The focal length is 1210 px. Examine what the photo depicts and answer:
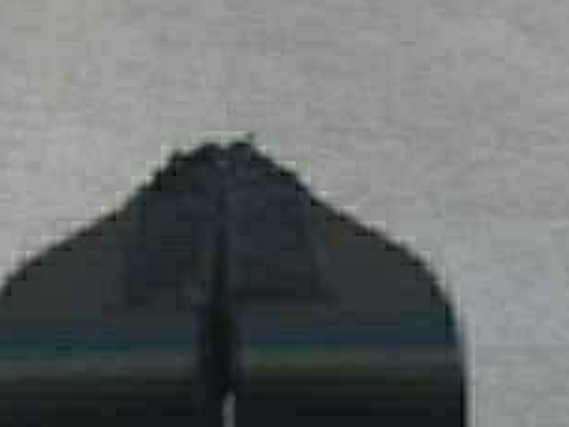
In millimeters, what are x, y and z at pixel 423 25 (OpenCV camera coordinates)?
(335, -453, 2907)

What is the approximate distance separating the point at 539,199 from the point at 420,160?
0.791 feet

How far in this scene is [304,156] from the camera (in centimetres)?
229.3

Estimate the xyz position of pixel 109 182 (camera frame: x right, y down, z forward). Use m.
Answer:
(-0.317, -0.056, 2.207)

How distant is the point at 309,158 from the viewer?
2.29 meters

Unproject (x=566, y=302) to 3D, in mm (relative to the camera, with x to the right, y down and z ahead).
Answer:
(439, 138, 1924)

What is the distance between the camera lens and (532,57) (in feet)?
9.03

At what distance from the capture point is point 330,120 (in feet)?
8.01

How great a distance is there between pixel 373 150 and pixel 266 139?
20.5 cm

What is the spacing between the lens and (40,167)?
7.376 ft

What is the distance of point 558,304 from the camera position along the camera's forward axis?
6.293 feet

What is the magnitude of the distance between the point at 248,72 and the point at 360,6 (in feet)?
1.59

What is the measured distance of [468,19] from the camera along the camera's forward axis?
294.2 centimetres

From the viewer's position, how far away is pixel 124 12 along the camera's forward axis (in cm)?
292.5

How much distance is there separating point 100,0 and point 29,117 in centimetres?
65.4

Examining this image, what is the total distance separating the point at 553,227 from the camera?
211.6 cm
